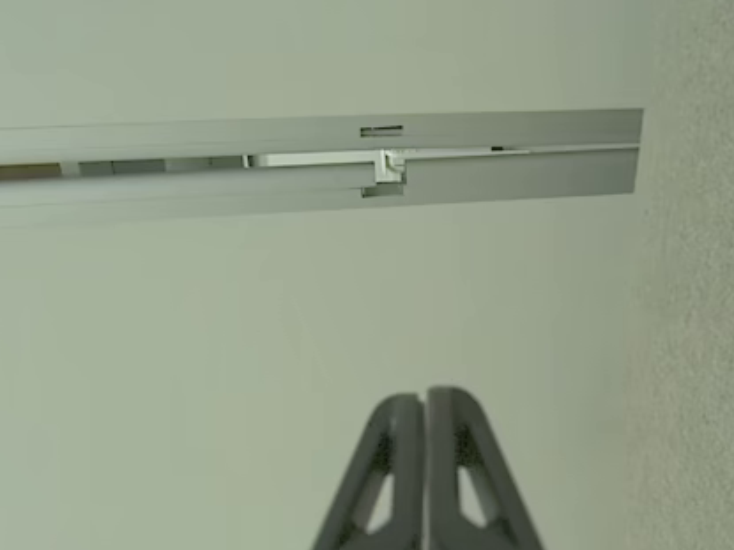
The depth of the point at (312, 388) is 84.5cm.
The point at (85, 55) sits 70.5cm from the camera.
The point at (460, 25) is at a depth of 69.5cm.
From the point at (595, 365) to the point at (586, 243) it is 12.9cm.
The point at (586, 243) is at a depth of 77.7cm.
The Euclidean distance from the point at (85, 55) to the point at (333, 183) measures 21.8cm.
Along the camera's viewing axis, the point at (333, 183) is 75.2cm out.
Measured in 3D, the distance from the point at (460, 25) to the point at (312, 388) is 36.1cm.
